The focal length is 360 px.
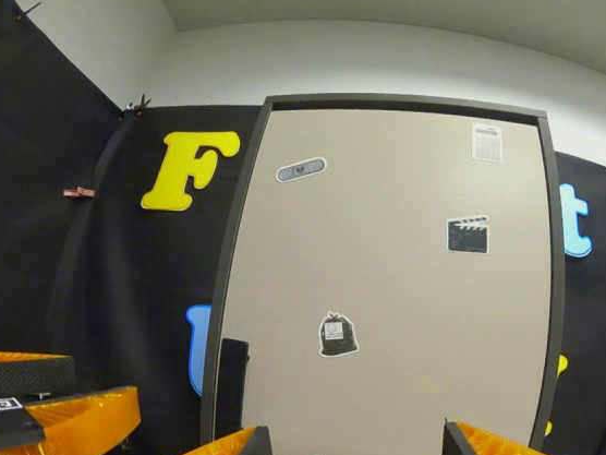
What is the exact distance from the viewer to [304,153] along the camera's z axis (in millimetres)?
429

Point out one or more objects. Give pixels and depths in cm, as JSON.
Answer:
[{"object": "handle", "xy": [232, 387], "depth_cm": 33.5}, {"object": "cabinet door", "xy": [396, 306], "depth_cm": 32.9}]

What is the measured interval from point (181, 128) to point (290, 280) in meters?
0.941

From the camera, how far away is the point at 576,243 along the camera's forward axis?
0.798 metres

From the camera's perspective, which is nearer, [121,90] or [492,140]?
[492,140]

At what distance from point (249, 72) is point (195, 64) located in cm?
35.0

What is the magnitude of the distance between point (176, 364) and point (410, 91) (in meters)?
1.429

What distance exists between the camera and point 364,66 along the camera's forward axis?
1466 millimetres

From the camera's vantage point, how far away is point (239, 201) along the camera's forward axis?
0.433m

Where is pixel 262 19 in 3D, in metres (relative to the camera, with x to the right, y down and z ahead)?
(-0.293, -1.406, 1.736)

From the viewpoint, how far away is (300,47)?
5.173ft

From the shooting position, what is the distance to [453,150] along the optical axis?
1.229 ft

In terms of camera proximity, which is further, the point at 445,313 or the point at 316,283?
the point at 316,283

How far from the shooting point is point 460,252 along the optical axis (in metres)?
0.328

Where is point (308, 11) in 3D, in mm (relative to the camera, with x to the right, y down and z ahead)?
(-25, -1402, 1648)

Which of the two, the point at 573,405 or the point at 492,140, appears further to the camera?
the point at 573,405

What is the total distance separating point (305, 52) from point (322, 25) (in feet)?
1.073

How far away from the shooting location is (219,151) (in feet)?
3.364
